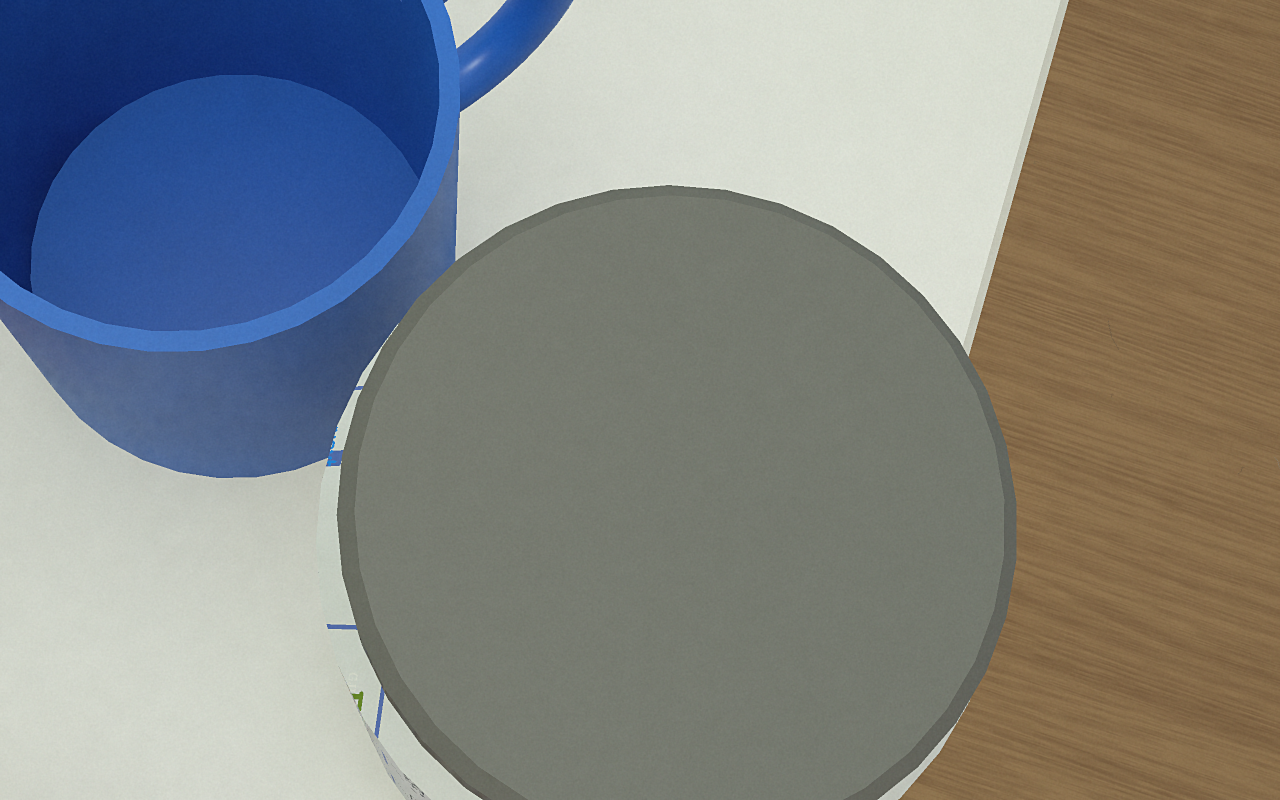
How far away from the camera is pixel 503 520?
213 mm

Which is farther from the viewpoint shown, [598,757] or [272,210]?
[272,210]

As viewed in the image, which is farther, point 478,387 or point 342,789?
point 342,789

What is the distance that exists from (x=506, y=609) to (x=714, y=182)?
0.182m

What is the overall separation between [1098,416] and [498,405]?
0.987 meters

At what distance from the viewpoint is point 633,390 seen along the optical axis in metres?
0.218

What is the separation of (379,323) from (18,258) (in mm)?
85

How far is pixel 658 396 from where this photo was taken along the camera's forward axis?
0.715 ft

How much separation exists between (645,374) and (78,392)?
133 mm

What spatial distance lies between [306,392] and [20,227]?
0.248 ft

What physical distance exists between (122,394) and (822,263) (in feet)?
0.417

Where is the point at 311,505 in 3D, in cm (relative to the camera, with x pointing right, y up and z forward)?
(-6.0, -1.9, 35.4)

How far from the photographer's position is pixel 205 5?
0.339 meters

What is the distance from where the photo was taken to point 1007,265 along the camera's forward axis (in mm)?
1176

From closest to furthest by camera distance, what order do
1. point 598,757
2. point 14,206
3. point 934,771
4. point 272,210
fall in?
point 598,757, point 14,206, point 272,210, point 934,771

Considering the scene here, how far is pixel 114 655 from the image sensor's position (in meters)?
0.344

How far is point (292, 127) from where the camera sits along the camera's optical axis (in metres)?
0.367

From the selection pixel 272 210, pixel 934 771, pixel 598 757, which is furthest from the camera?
pixel 934 771

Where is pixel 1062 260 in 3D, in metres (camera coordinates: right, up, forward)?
(0.257, 0.085, 1.181)

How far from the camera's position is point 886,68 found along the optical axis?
0.387 m

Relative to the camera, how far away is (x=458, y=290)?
218 mm

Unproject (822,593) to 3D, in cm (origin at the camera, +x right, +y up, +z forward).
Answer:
(2.0, -2.1, 21.4)
